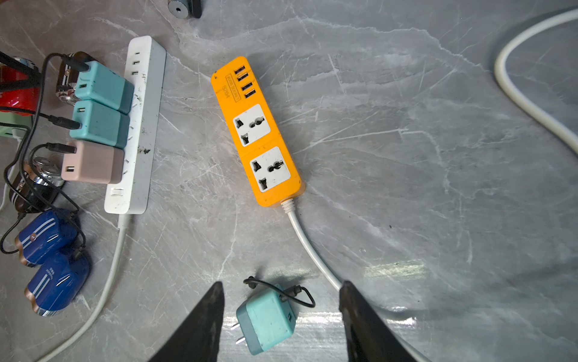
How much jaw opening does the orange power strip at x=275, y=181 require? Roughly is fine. 5 centimeters
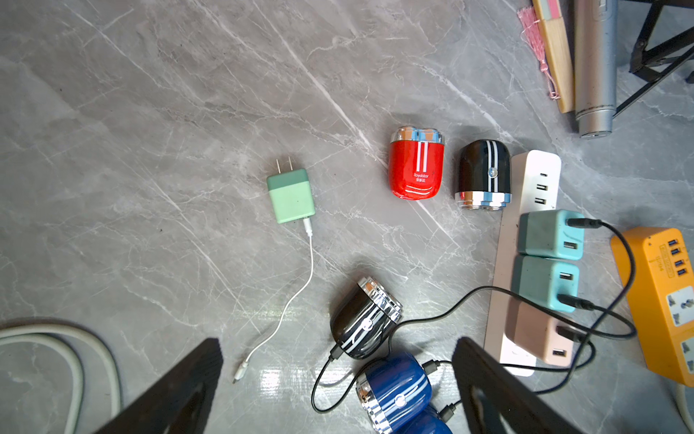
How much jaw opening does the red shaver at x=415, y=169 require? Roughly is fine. 5 centimeters
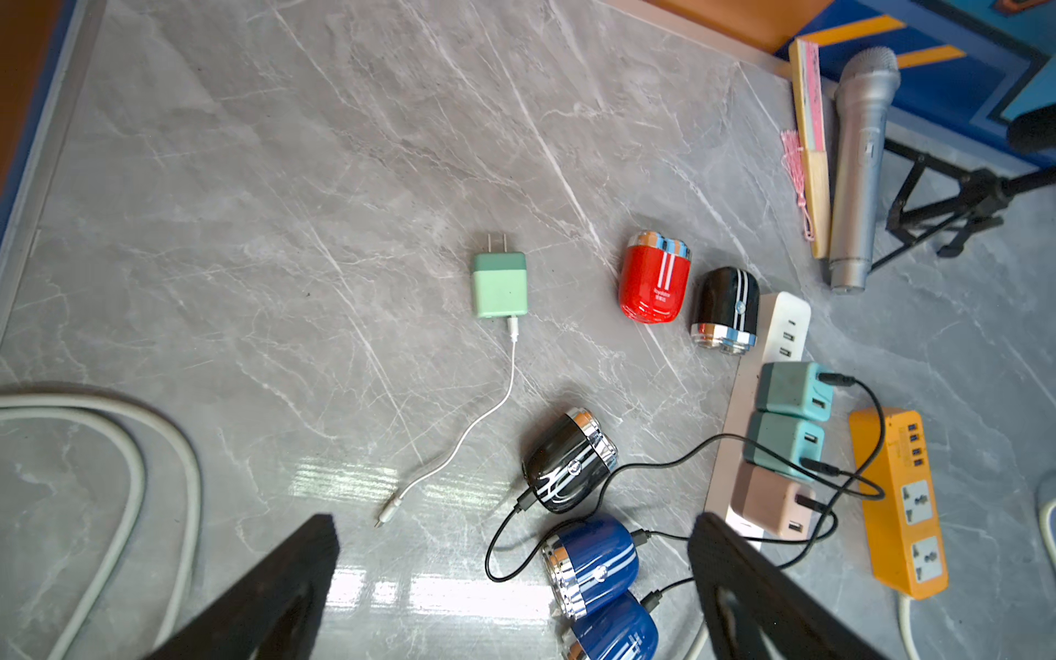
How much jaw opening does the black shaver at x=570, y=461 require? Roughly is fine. 7 centimeters
